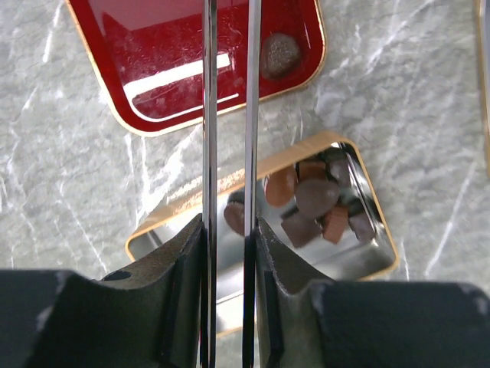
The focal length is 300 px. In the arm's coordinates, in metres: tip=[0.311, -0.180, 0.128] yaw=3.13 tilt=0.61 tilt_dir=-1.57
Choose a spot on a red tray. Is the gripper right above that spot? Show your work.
Red tray: pixel (143, 44)
Where the gripper would land: (237, 179)
Error right in the image ≈ -0.076 m
Error up in the image ≈ 0.100 m
Image right, in the arm's axes = (cos(yaw), sin(yaw)) = (cos(3.13), sin(3.13)) = (-1.000, 0.012)
Image up, in the arm's axes = (-sin(yaw), cos(yaw)) = (-0.012, -1.000)
Move = error right × image right + error up × image up = -0.076 × (-1.000, 0.012) + 0.100 × (-0.012, -1.000) = (0.075, -0.101) m
Target = tip + move = (0.311, -0.180) + (0.075, -0.101) = (0.386, -0.281) m
Length of the move = √(0.075² + (-0.101)²) = 0.126 m
Lined up (within 0.02 m)? 0.126 ≥ 0.02, so no
